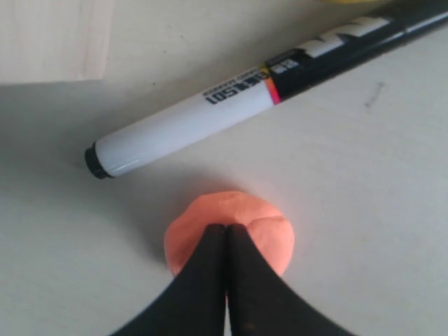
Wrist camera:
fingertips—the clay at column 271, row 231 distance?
Roughly 17 millimetres.
